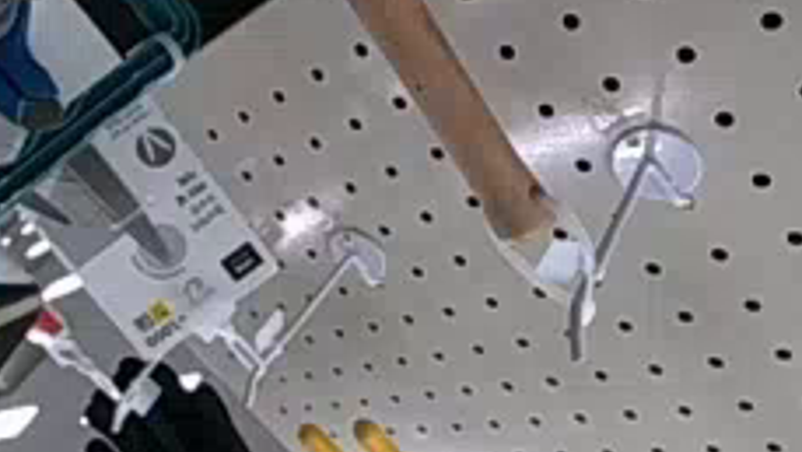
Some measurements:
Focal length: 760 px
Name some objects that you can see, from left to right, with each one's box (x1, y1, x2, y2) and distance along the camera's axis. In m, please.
1. white metal pegboard hook: [28, 308, 161, 434], 0.398 m
2. white product tag: [81, 98, 277, 361], 0.328 m
3. white metal pegboard hook: [210, 228, 389, 410], 0.399 m
4. white metal pegboard hook: [567, 123, 704, 361], 0.284 m

